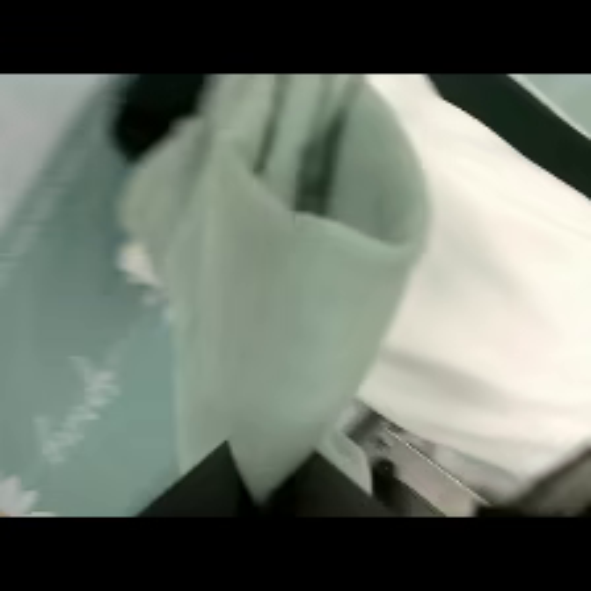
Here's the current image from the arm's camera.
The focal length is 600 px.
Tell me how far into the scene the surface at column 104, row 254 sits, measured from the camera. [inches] 18.7
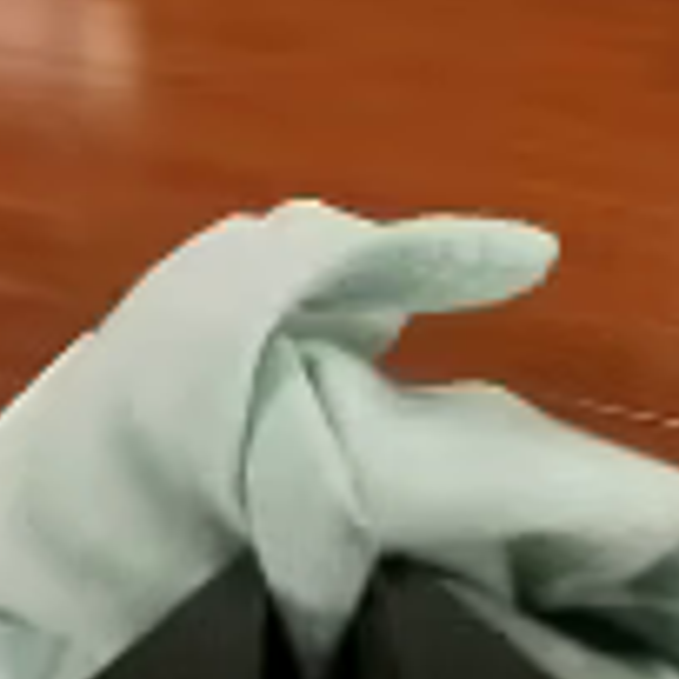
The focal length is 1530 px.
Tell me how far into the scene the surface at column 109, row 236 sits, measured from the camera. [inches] 27.2
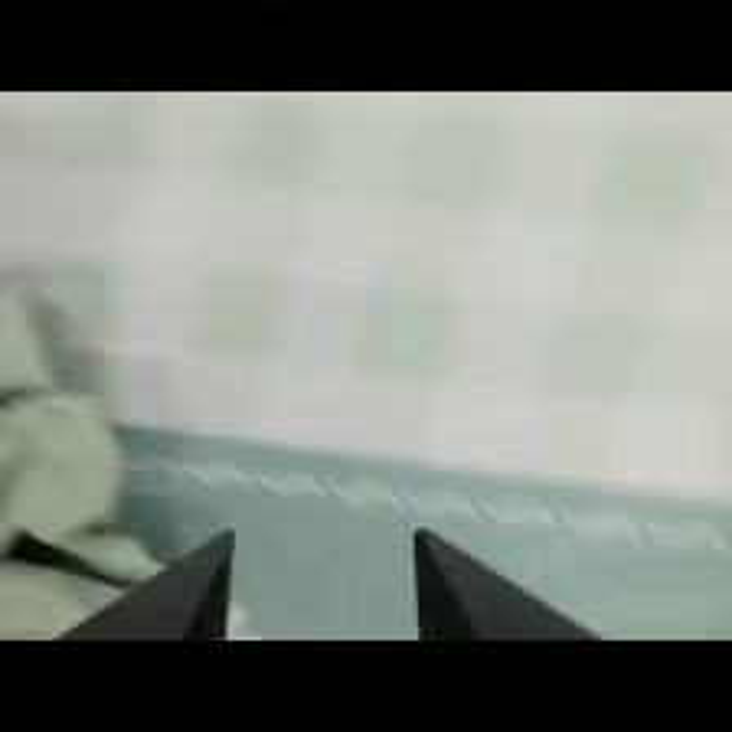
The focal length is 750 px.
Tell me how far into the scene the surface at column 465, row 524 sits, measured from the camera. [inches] 13.6
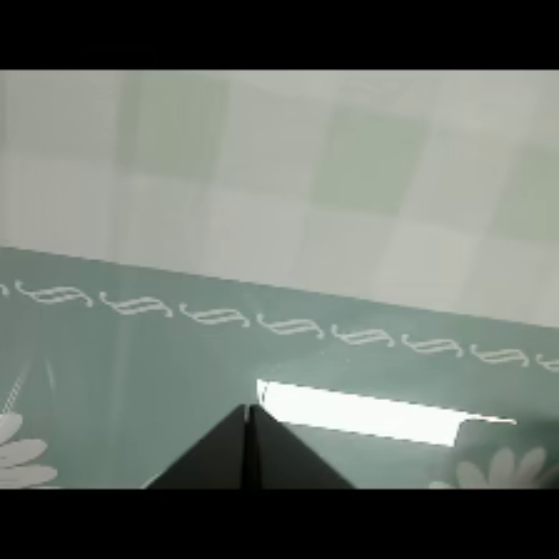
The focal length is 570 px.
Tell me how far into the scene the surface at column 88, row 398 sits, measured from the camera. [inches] 11.4
